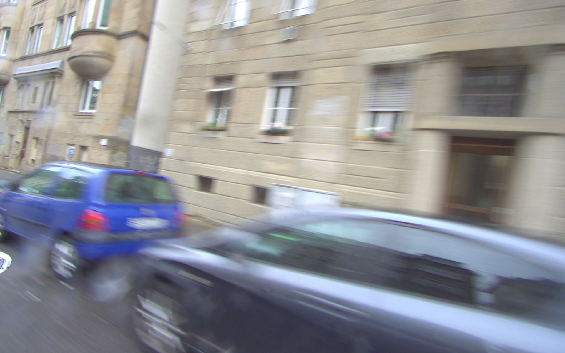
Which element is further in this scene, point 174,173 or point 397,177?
point 174,173

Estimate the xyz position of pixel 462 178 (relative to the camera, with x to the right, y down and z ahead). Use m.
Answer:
(3.45, -0.12, 5.61)

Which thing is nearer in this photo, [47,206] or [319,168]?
[47,206]

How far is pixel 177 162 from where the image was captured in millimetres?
9298

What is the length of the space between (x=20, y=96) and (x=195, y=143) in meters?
16.2

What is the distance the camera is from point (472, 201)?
5471mm

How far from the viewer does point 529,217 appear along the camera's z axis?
185 inches

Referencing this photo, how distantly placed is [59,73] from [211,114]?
10750 mm

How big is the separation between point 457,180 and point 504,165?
0.77m

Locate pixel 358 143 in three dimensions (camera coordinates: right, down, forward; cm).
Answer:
(163, -86, 637)

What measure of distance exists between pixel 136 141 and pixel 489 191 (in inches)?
475

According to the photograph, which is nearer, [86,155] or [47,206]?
[47,206]

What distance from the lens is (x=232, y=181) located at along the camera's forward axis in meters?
8.05

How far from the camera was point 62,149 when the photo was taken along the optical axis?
44.4ft

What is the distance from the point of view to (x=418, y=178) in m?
5.56

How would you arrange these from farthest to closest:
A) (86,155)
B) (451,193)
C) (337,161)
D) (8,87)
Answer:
(8,87) → (86,155) → (337,161) → (451,193)

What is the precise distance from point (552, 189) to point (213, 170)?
7430 mm

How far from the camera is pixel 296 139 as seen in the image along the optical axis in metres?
7.18

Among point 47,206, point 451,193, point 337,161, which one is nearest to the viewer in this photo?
point 47,206

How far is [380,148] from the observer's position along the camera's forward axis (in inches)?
242

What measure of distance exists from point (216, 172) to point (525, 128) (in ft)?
22.7

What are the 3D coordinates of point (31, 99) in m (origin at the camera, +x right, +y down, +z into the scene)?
(-14.24, -4.62, 16.35)

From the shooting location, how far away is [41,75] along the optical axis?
15.2 m
